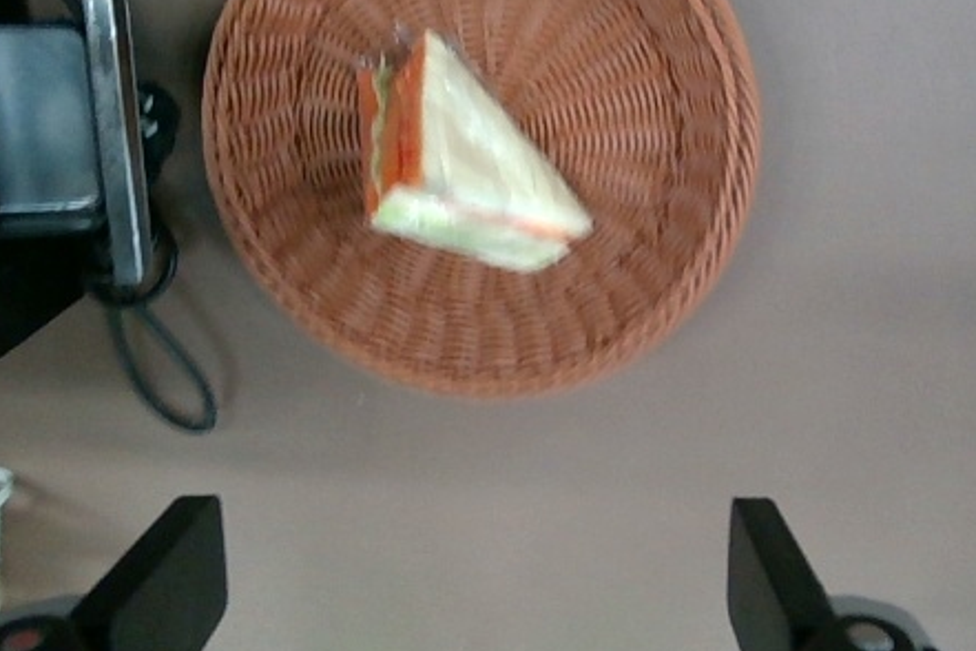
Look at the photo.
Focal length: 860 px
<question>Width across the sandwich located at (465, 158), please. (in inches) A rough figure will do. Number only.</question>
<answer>5</answer>
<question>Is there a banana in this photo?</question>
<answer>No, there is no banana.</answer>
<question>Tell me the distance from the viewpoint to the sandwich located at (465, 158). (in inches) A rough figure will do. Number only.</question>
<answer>16</answer>
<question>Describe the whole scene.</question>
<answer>A wrapped, wedge-shaped sandwich lies in a round reddish-brown wicker basket on a plain greyish-beige surface. At the left edge is part of a dark object with a metallic strip and a black cord loop, with a sliver of something pale below it. The two dark fingers of an open gripper show at the bottom corners.</answer>
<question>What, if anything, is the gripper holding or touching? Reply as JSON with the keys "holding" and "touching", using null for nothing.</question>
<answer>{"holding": null, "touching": null}</answer>
